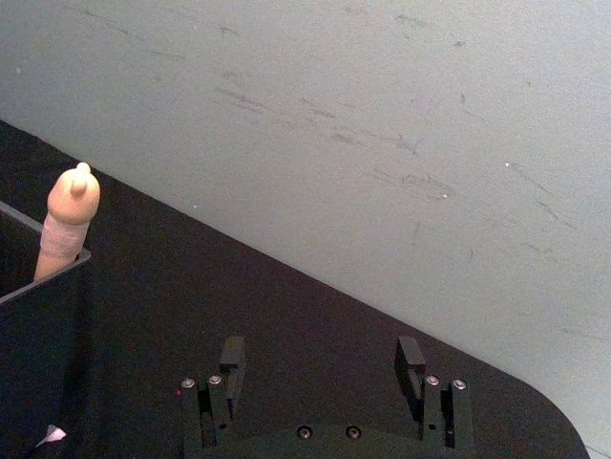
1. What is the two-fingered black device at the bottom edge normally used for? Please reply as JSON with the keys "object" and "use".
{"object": "gripper", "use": "grasping and holding objects"}
2. I'd like the distance from the camera to the point at x=70, y=220. Use a full sentence.
From the lens, the point at x=70, y=220 is about 5.6 inches away.
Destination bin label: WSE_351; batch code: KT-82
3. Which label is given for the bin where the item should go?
The destination bin label is WSE_351.
4. what depth is the spot at pixel x=468, y=301 at
Use a full sentence.
The camera sees the spot at pixel x=468, y=301 at a depth of 16.3 inches.
5. Any idea how far the spot at pixel x=134, y=39 is from the point at x=70, y=220? Use a full sentence.
Between the spot at pixel x=134, y=39 and the point at x=70, y=220, the distance is 14.3 inches.
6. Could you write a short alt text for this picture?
A black gripper hovers over a dark surface beside a scuffed grey wall, with a tan, rounded object sticking out of a dark bin at the left.
7. Figure out the depth difference between the spot at pixel x=134, y=39 and the closer spot at pixel x=381, y=406
Use a full sentence.
Relative to the camera, the spot at pixel x=134, y=39 is deeper than the spot at pixel x=381, y=406 by 4.2 inches.
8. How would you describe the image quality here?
Dim and somewhat grainy
